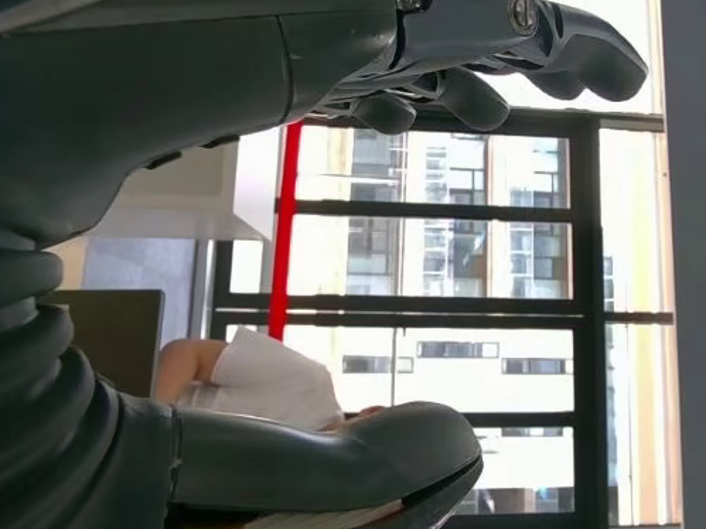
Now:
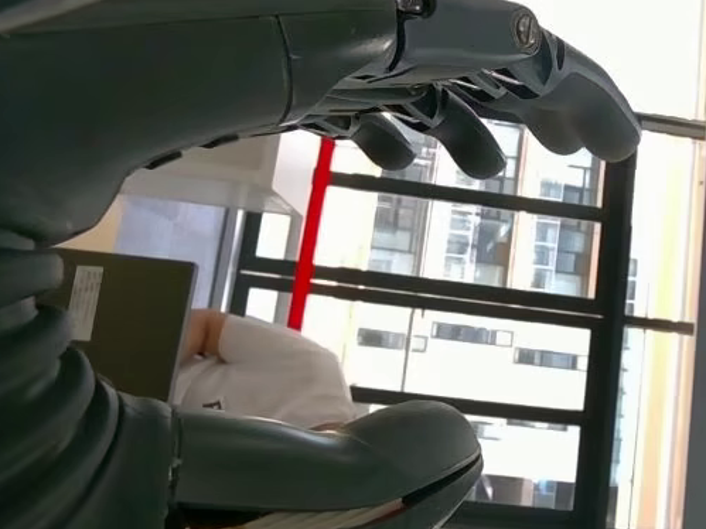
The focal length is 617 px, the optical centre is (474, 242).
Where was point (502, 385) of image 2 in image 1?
[494, 396]
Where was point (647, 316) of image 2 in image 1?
[627, 310]
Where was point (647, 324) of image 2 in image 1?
[628, 319]
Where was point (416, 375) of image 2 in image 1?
[405, 395]
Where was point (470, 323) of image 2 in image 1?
[454, 338]
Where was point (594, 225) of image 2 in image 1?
[567, 227]
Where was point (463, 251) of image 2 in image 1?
[440, 267]
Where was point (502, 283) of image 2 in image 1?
[483, 294]
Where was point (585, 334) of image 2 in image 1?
[567, 335]
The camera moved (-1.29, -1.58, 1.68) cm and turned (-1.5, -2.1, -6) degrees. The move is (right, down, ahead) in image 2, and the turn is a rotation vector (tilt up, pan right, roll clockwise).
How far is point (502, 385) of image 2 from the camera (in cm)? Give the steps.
Same point in image 1: (494, 396)
Lens distortion: small
Corrected for the turn = (494, 396) rotated by (1.5, 2.1, 6) degrees = (501, 382)
Shift in y = 382 - 385 = -3 px, too small to triangulate
Estimated depth ~ 321.3 cm
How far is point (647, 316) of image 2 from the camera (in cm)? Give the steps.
Same point in image 1: (627, 310)
Lens distortion: small
Corrected for the turn = (627, 310) rotated by (1.5, 2.1, 6) degrees = (644, 311)
Shift in y = 311 - 316 = -5 px, too small to triangulate
Estimated depth ~ 320.9 cm
